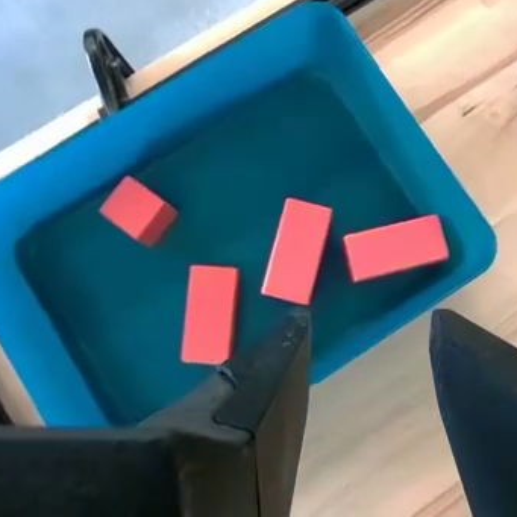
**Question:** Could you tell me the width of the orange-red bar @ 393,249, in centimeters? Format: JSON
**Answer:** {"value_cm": 2.8}

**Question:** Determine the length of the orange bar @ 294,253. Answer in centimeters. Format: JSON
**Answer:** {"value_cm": 6.0}

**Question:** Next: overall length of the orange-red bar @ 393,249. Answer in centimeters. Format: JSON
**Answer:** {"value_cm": 6.0}

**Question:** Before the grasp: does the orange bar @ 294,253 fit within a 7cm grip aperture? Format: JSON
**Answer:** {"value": true}

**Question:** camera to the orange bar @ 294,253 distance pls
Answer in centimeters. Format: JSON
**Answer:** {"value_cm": 29.8}

